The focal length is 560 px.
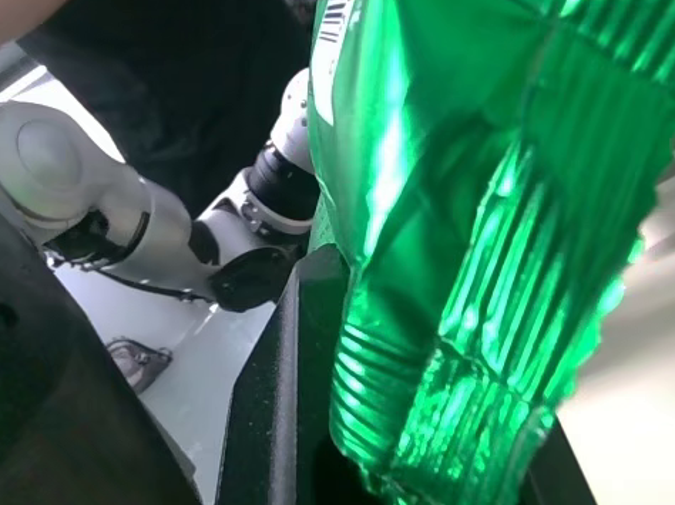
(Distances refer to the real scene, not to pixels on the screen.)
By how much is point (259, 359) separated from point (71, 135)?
28.1cm

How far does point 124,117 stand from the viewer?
79.2cm

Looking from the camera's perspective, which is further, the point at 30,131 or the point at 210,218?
the point at 210,218

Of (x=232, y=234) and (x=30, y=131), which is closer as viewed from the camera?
(x=30, y=131)

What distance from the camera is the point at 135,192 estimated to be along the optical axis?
1.130ft

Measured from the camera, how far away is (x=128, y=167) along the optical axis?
0.35 metres

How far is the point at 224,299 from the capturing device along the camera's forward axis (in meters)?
0.43

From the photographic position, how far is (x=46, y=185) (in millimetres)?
285

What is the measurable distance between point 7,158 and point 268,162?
0.17 m

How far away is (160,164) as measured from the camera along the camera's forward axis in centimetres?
82.3

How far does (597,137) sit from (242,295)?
1.280ft

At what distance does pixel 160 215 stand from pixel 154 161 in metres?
0.50

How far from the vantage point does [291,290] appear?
0.248 feet

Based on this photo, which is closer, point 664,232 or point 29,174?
point 29,174

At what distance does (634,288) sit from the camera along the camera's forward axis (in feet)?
1.26

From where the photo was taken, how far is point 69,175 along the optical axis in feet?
0.97

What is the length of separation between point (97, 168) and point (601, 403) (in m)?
0.32

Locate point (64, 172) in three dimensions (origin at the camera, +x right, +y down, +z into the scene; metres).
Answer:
(-0.147, -0.043, 0.293)

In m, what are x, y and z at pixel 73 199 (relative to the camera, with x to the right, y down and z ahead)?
(-0.145, -0.029, 0.299)

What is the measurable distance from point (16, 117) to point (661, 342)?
15.04 inches

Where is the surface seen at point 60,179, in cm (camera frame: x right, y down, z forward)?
(-14.9, -3.9, 29.1)
